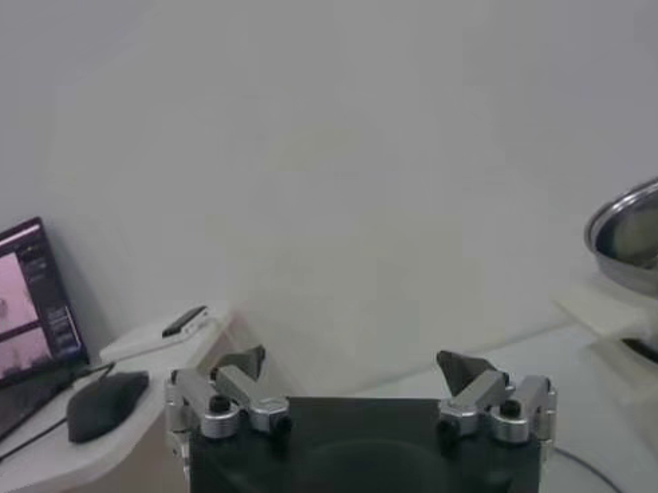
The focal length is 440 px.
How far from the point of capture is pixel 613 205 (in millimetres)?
410

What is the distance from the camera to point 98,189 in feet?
2.267

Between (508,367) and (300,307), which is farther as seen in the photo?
(300,307)

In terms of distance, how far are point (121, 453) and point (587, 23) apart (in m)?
0.719

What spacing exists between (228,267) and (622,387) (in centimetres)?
53.4

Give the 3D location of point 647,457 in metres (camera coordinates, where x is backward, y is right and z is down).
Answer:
(-0.402, 0.298, 0.197)

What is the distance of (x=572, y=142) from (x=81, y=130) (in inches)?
28.07

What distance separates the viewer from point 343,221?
2.144ft

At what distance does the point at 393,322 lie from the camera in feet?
2.232

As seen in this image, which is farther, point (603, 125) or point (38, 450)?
point (603, 125)

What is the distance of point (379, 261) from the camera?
2.168 ft

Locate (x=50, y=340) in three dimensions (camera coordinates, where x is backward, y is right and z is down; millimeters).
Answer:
(-715, -452, 153)

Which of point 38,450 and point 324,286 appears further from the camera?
point 324,286

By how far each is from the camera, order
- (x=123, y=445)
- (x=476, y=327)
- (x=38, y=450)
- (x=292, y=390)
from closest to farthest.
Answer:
1. (x=123, y=445)
2. (x=38, y=450)
3. (x=476, y=327)
4. (x=292, y=390)

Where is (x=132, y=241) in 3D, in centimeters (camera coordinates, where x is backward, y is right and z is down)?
(-70.4, -31.3, -0.7)

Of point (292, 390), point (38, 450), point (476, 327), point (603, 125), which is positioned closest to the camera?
point (38, 450)

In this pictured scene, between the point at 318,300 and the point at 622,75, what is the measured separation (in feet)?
1.693

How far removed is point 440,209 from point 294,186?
0.215m

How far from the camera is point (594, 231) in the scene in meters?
0.385

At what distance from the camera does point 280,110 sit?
628mm

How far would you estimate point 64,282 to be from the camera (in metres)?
0.735

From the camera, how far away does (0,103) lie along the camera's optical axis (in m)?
0.679

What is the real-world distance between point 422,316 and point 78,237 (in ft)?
1.851
